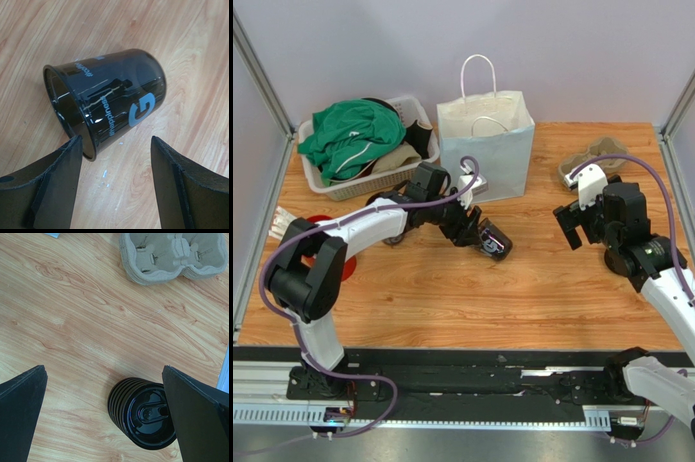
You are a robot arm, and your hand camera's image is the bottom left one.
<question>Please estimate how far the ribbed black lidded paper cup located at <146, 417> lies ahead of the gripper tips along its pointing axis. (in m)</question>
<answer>~0.027 metres</answer>
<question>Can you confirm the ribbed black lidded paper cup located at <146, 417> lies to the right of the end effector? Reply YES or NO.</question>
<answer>YES</answer>
